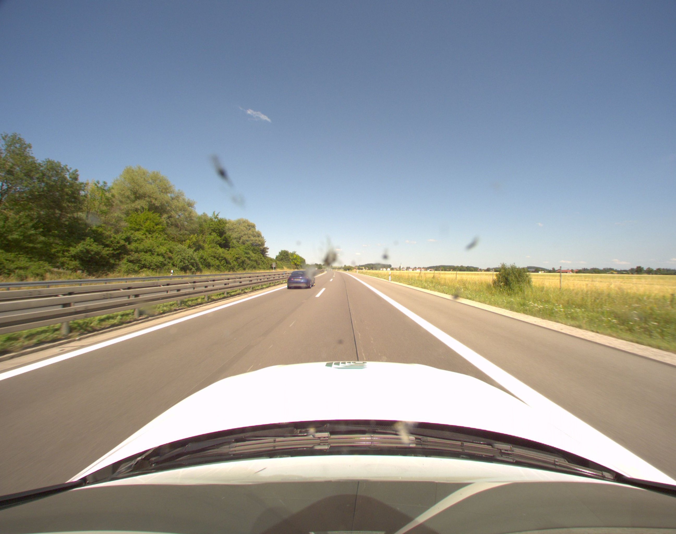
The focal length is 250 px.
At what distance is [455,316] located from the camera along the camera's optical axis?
25.6 ft

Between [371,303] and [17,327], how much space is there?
9.57 metres

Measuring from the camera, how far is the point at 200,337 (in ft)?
18.8

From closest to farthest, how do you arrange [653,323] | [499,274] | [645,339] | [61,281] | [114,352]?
[114,352], [645,339], [653,323], [499,274], [61,281]

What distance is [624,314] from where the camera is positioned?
748cm

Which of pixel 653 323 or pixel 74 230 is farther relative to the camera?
pixel 74 230

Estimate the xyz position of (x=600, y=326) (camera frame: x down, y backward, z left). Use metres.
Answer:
(1.56, -6.57, -6.69)

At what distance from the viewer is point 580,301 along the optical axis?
9154mm

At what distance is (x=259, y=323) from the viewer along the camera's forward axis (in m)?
7.10

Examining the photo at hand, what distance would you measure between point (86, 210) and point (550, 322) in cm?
4226

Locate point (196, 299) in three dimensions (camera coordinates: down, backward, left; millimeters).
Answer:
(1497, -11427, 6621)

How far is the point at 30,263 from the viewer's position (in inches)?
781

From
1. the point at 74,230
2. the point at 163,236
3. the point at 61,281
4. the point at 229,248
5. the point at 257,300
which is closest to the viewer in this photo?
the point at 257,300

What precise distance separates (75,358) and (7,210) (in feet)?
97.2

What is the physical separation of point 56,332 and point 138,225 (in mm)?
41799

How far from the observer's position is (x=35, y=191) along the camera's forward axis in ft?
65.5

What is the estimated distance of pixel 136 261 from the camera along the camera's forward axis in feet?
101

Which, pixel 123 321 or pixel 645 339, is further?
pixel 123 321

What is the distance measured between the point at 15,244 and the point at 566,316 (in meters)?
34.7

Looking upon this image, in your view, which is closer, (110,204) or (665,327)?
(665,327)

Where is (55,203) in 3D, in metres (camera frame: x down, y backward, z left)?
(-5.45, -22.50, 25.53)

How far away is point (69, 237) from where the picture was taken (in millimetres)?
25284

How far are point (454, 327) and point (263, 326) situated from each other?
493cm
